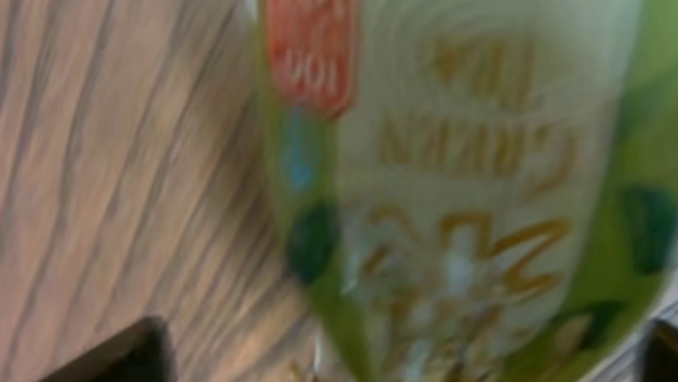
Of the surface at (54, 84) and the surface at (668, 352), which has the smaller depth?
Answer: the surface at (668, 352)
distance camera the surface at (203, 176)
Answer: 0.124 metres
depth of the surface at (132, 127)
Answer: 0.122 metres
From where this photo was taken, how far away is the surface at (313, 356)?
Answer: 0.144 metres
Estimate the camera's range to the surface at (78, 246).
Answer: 0.142 metres
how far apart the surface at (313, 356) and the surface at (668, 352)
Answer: 0.084 metres
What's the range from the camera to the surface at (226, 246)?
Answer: 0.132 metres
